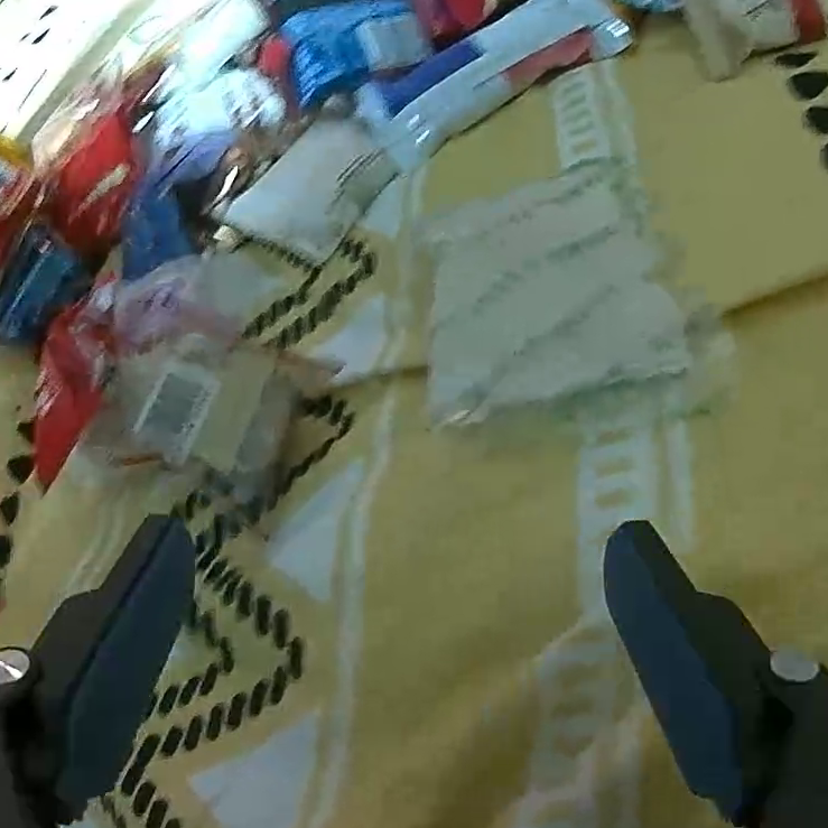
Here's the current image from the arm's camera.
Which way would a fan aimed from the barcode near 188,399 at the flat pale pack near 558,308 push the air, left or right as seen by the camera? right
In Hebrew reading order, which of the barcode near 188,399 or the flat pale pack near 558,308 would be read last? the barcode
